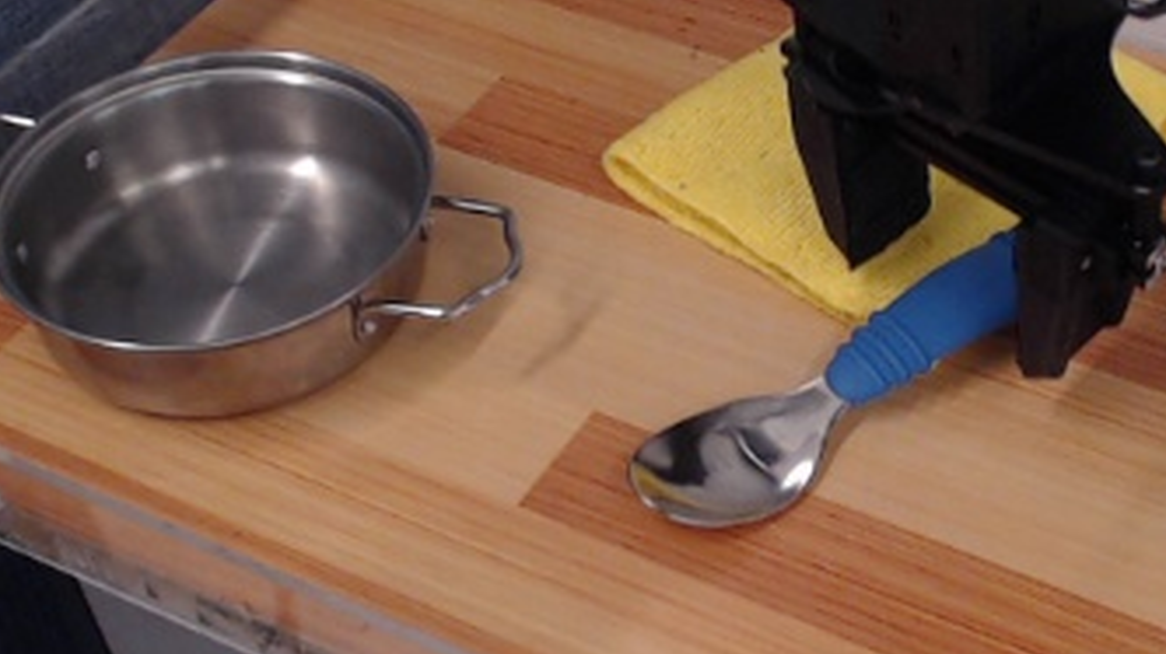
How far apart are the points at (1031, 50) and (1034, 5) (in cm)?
1.1
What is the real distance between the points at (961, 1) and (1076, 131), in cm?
3.6
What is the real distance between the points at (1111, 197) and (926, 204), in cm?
8.4
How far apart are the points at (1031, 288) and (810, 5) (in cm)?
7.5
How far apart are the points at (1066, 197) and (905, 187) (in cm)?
6.9
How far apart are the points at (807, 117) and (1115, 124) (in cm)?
7.4
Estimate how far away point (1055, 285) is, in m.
0.42
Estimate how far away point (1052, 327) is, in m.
0.43
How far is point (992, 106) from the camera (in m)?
0.41
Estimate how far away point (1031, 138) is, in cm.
40.9
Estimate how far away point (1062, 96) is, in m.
0.42
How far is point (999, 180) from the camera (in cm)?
43.1
